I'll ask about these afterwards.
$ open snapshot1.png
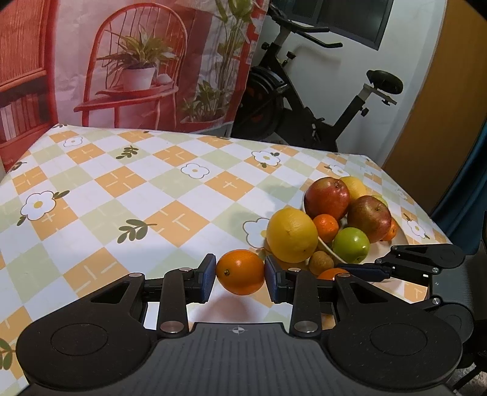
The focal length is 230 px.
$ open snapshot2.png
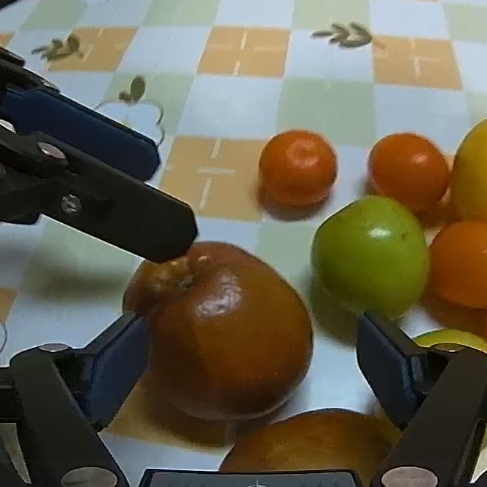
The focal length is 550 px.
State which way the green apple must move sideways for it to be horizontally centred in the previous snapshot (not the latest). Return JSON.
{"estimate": "left"}
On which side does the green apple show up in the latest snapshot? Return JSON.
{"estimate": "right"}
